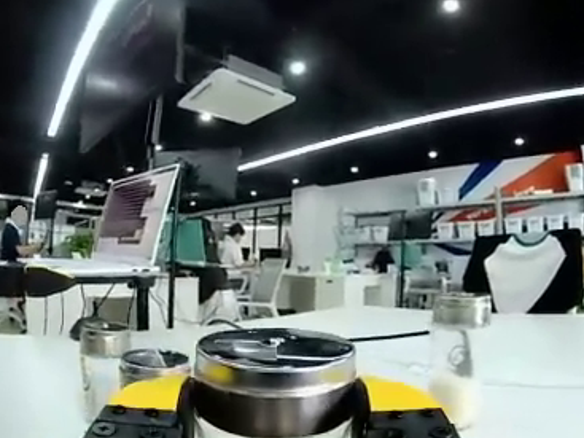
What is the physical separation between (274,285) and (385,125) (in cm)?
259.5

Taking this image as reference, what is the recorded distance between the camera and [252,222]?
594.2cm

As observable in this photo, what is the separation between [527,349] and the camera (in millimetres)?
436

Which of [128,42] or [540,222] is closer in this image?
[128,42]

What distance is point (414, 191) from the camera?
5376 millimetres

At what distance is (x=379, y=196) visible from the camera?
18.184 feet

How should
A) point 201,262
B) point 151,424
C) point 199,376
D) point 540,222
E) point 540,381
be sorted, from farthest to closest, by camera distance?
point 540,222, point 201,262, point 540,381, point 199,376, point 151,424

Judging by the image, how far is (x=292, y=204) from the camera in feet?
19.032

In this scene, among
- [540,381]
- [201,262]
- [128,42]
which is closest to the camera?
[540,381]

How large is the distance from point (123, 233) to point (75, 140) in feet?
17.038

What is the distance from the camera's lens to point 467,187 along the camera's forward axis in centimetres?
486.1

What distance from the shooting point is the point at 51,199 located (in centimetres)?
345.1

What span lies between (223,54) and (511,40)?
288.5 cm

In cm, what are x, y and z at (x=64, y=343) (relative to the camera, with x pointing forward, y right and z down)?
(41.7, -35.9, 19.6)

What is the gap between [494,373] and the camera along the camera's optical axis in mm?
357

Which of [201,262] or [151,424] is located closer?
[151,424]

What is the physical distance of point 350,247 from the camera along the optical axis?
5.552 meters

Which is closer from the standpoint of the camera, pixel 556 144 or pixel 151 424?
pixel 151 424

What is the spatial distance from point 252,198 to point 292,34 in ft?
11.508

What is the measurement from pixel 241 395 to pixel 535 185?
5306 mm

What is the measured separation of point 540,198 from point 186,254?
4551 millimetres

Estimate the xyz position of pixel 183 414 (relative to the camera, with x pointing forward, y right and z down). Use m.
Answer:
(0.084, -0.031, 0.058)

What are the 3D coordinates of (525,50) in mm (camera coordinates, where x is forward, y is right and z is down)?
(2520, 2440, -1750)
